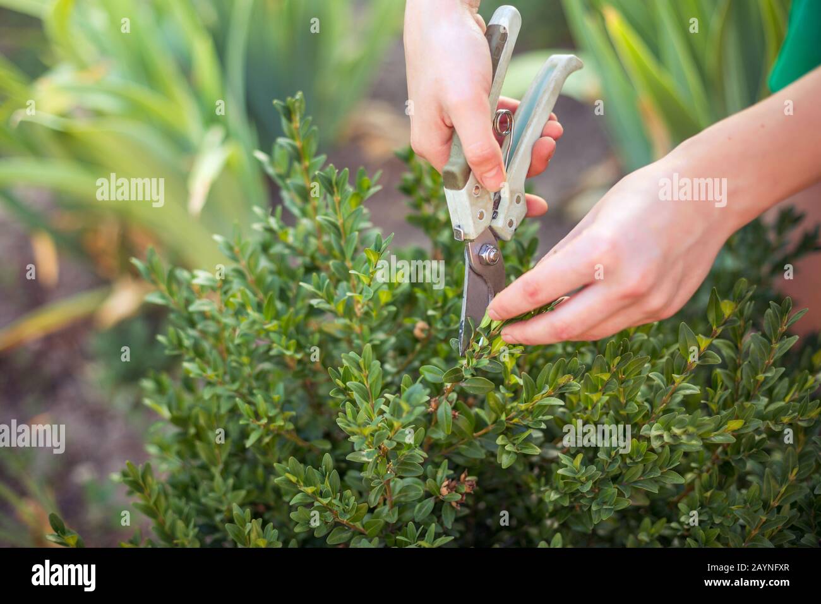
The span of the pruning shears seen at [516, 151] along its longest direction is 190 mm.
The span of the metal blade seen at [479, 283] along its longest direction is 71 mm.
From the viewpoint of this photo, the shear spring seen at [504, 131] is 626 mm away.
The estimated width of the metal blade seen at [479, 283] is 22 mm.
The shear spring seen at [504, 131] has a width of 11 mm.
